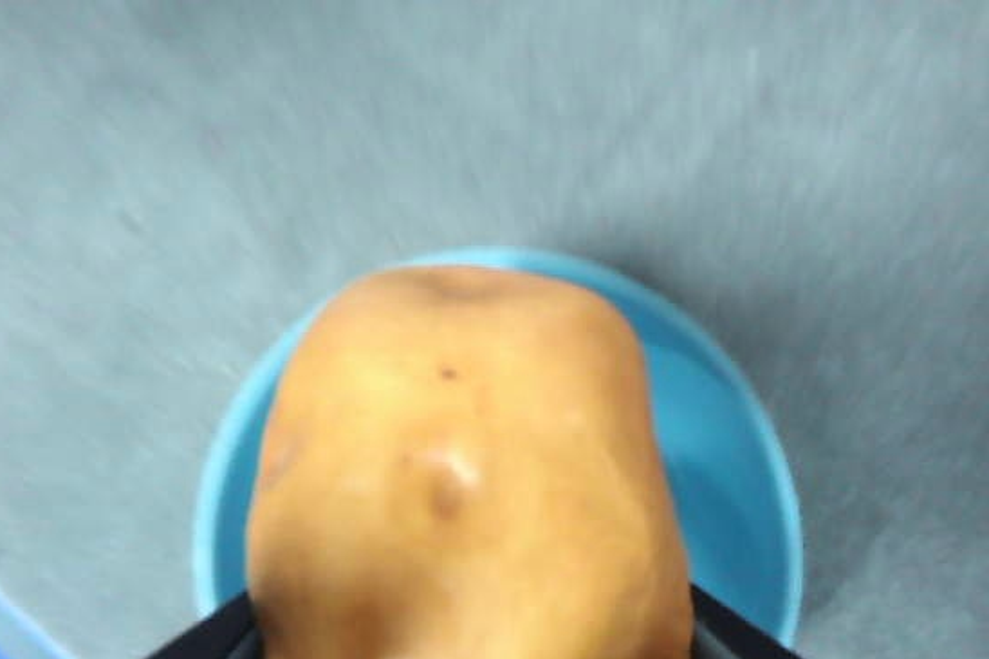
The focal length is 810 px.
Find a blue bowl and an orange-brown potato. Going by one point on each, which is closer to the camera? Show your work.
Blue bowl: at (730, 477), depth ≈ 17.4 cm
Orange-brown potato: at (468, 564), depth ≈ 8.7 cm
Depths: 8.7 < 17.4
Closer: orange-brown potato
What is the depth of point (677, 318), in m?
0.16
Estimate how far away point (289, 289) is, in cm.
23.3
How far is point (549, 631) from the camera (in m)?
0.09
